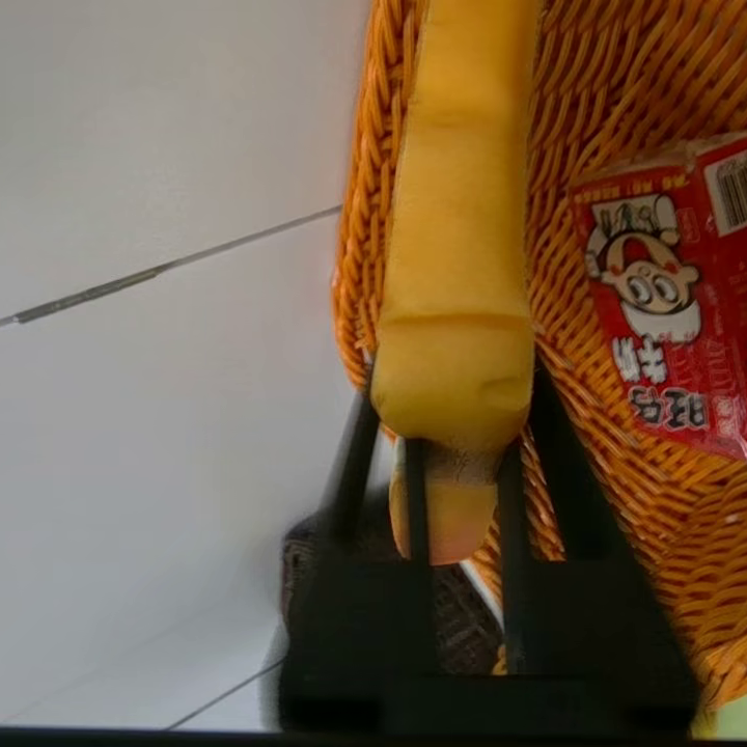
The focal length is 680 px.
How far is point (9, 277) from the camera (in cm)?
19.9
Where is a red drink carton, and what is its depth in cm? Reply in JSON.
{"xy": [678, 214], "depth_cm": 17.3}
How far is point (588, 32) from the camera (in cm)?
20.4
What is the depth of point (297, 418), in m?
0.376
